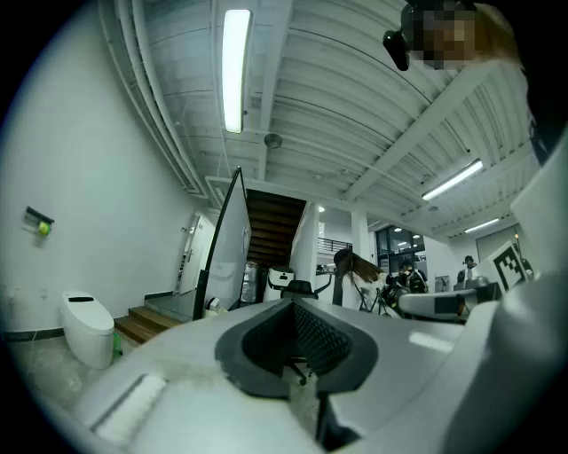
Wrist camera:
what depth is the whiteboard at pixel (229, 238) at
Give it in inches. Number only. 28.5
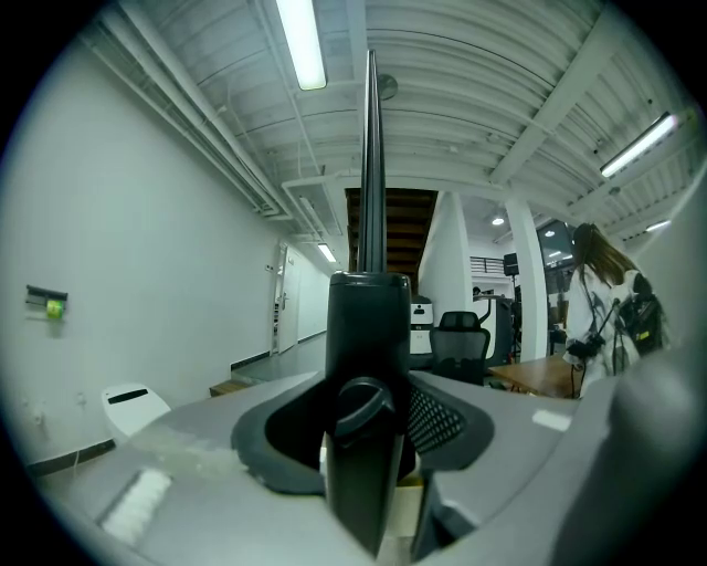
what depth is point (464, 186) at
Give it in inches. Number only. 61.3
